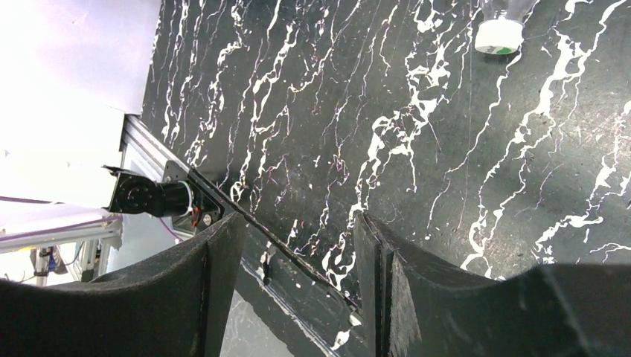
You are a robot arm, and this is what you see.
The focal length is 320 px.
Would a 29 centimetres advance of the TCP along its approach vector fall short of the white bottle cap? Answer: no
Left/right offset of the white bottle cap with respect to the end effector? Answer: 15.3 centimetres right
